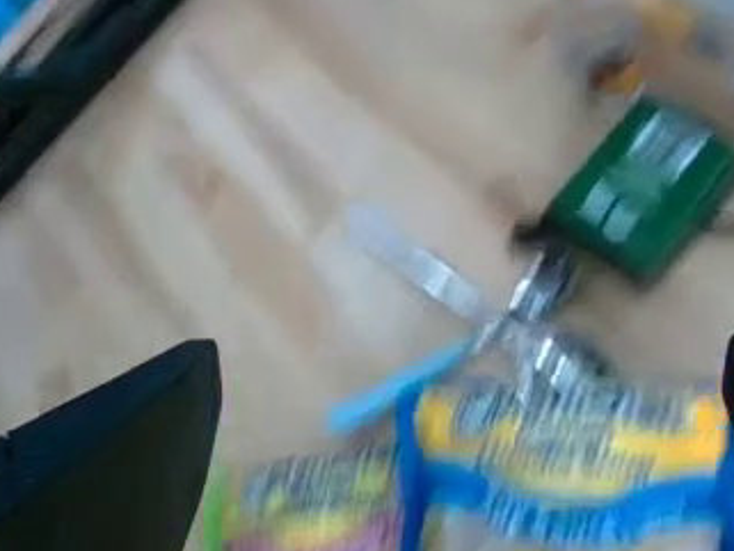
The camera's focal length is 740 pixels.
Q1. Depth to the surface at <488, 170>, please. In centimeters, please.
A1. 41.8 centimeters

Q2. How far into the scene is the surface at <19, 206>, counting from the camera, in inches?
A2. 24.9 inches

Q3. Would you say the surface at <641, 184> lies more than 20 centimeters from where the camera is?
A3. yes

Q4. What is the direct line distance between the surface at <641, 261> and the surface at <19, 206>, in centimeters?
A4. 51.2 centimeters

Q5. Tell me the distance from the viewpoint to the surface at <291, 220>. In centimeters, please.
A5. 47.8 centimeters

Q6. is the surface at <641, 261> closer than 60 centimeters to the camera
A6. yes

